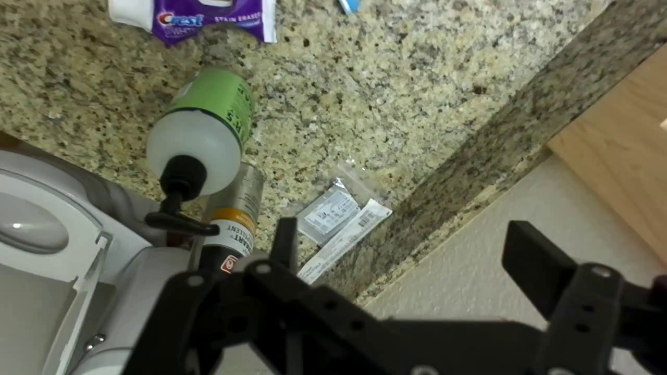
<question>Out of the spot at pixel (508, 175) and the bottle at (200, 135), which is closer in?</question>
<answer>bottle at (200, 135)</answer>
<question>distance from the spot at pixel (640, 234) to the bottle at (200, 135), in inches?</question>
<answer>11.3</answer>
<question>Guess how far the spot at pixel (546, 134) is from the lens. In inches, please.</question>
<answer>12.9</answer>
